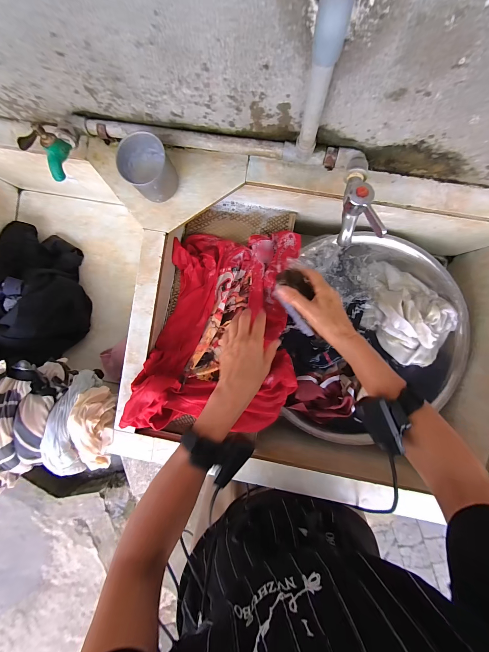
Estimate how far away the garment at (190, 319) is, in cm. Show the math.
Endpoints: (254, 235), (254, 432)
Real size ≈ 34.5 cm
Apparent size = 432 - 235 = 197 px
Focal length ≈ 260 px
Depth = focal length · real size / apparent size = 260 · 34.5 / 197 = 45.5 cm
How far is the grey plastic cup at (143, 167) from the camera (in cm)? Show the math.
Endpoints: (129, 134), (164, 202)
Real size ≈ 11.7 cm
Apparent size = √((164 - 129)² + (202 - 134)²) = 76 px
Depth = focal length · real size / apparent size = 260 · 11.7 / 76 = 40.0 cm
